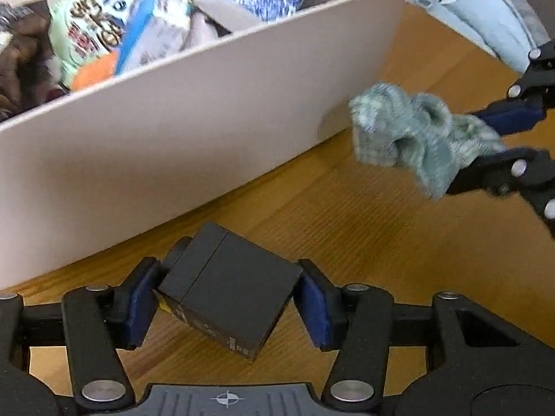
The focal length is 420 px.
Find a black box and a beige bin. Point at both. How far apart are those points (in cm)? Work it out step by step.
Black box: pixel (224, 286), depth ≈ 12.3 cm
Beige bin: pixel (115, 158), depth ≈ 16.3 cm
Gap across the image ≈ 5.9 cm
Depth gap = 16.3 - 12.3 = 4.0 cm
Straight-line distance = sqrt(gap across the image^2 + depth gap^2) = sqrt(5.9^2 + 4.0^2) = 7.1 cm
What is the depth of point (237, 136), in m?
0.20
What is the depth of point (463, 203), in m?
0.23
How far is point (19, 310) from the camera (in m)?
0.09
